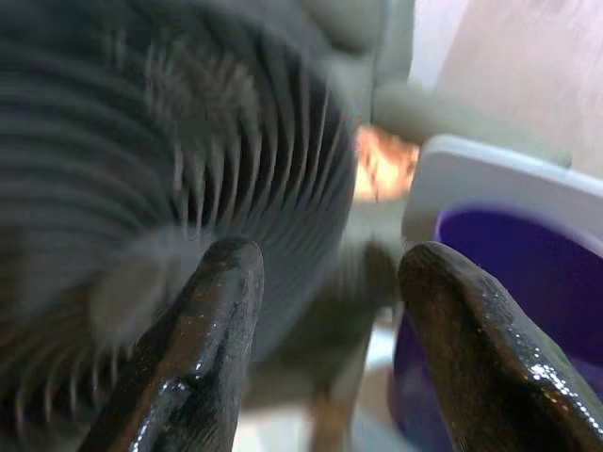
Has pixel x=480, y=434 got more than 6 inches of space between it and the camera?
no
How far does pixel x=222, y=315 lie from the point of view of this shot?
roughly 2.6 inches
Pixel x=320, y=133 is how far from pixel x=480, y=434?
roughly 5.7 inches
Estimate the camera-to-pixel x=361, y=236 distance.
roughly 28.5 inches
